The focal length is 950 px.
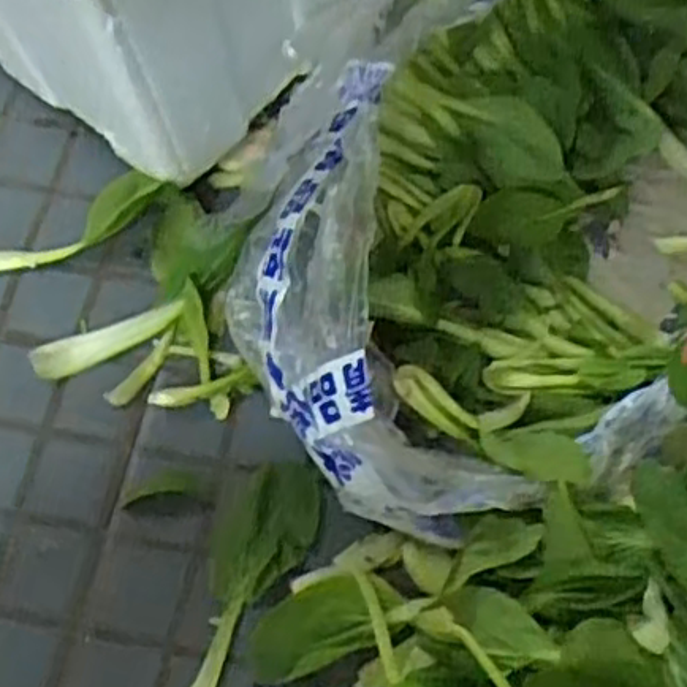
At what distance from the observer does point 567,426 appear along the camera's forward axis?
58.4 centimetres

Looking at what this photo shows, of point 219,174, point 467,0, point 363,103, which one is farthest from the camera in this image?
point 219,174

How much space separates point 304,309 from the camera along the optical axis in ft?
1.804

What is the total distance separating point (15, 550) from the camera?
2.089 ft

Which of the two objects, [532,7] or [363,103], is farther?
[532,7]

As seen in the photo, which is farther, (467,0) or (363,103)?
(467,0)

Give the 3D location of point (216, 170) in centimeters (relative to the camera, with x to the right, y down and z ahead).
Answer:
(-9.2, -12.7, 70.8)

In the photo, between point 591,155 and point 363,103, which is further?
point 591,155

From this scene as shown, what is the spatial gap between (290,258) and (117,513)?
0.212m

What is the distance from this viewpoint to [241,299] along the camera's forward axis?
24.23 inches

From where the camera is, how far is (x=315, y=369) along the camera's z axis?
51.5 centimetres

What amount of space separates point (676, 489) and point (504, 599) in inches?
4.48

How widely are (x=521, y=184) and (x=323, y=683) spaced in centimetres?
35.0

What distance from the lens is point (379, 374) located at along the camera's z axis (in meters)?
0.626

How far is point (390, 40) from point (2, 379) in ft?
1.136

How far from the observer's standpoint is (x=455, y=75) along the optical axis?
2.150 ft

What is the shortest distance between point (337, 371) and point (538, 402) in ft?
0.558

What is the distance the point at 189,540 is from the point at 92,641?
0.082 m

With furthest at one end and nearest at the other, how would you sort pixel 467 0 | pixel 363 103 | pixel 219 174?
1. pixel 219 174
2. pixel 467 0
3. pixel 363 103

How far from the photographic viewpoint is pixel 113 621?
616 mm

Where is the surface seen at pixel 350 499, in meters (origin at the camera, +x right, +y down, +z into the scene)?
(0.005, 0.098, 0.598)

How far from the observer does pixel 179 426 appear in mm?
654

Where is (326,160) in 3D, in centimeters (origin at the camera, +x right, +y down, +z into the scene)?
(-1.0, -11.4, 59.5)
